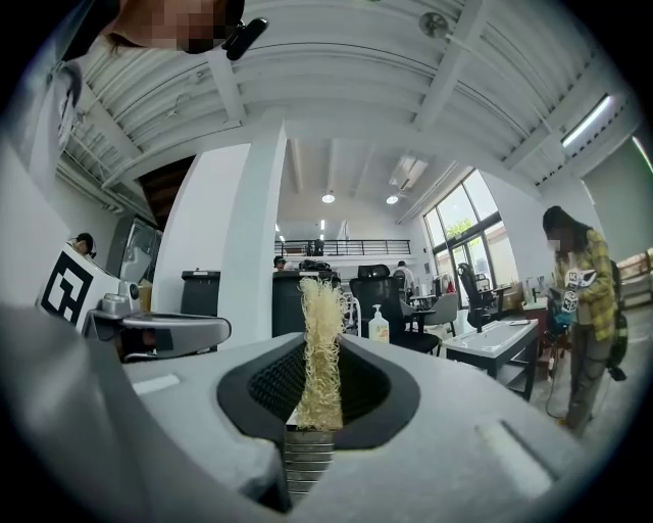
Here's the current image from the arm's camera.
How far away from the viewer does pixel (441, 190) sit in meters? I'd say 4.70 meters.
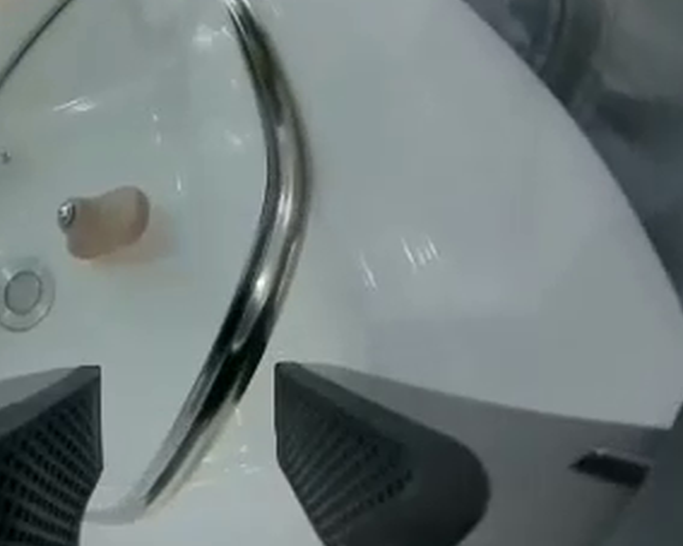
How far away from the viewer does pixel (10, 30) sit in meters? I'd say 0.15 meters.
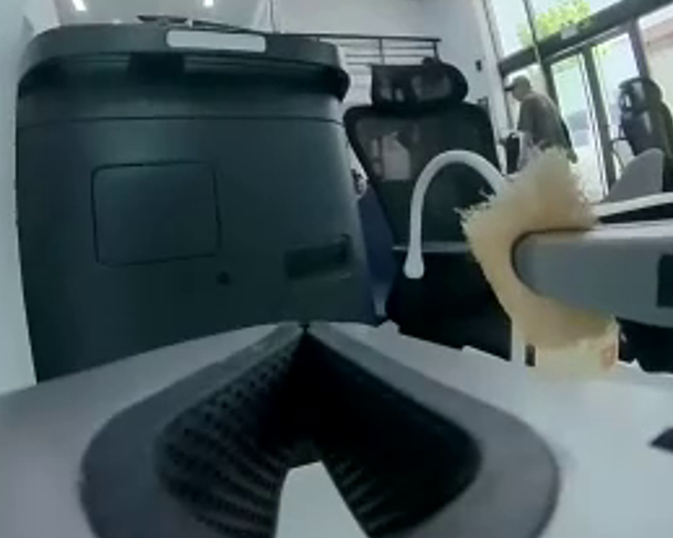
How far away from the viewer does pixel (110, 378) sit in meters? I'd say 0.08 meters.
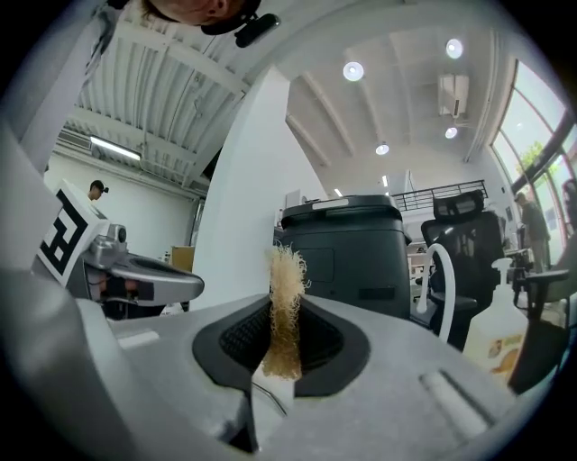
How far away from the viewer does pixel (350, 261) sit in meters? I'd say 0.43 meters.
